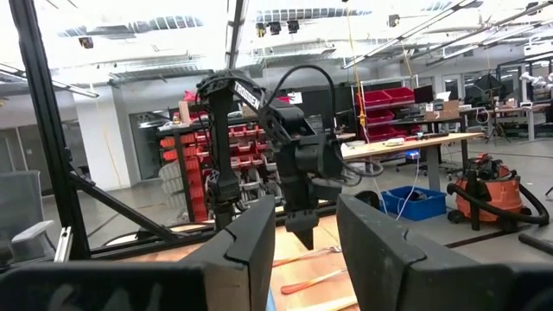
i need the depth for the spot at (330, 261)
22 in

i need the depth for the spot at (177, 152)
100 in

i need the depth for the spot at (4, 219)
65 in

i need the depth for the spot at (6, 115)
155 in

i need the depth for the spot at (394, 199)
110 in

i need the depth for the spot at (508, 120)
185 in

